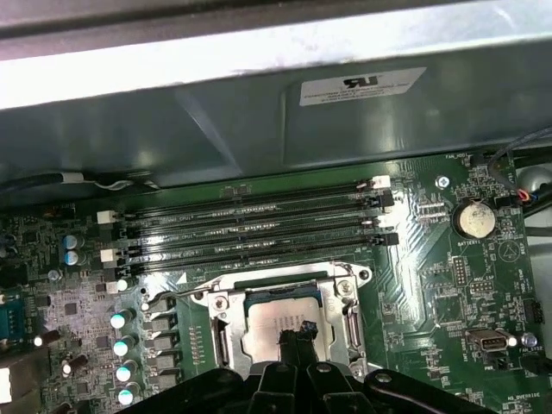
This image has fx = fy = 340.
From the round coin battery at (473, 220), how far is the metal bracket at (285, 278)? No need to be exact. Reply in plain English.
=> Just about 11 centimetres.
From the camera, how far is pixel (169, 304)? No need to be exact. Reply in plain English.
=> 19 centimetres or so.
Distance of pixel (66, 389) relative to the cpu at (280, 322)? No need to be exact. Reply in plain English.
=> Looks like 13 centimetres.
distance from camera to the cpu at (280, 322)? No need to be exact. Reply in plain English.
=> 19 centimetres, roughly.
Depth estimate for pixel (466, 331), please. No need to be exact. Reply in plain English.
=> 19 centimetres from the camera.
distance camera the round coin battery at (473, 220)
No need to be exact. Reply in plain English.
=> Roughly 19 centimetres from the viewpoint.
Depth to the metal bracket at (285, 278), please. No need to be exact. Reply in plain English.
=> The camera is 19 centimetres from the metal bracket at (285, 278).
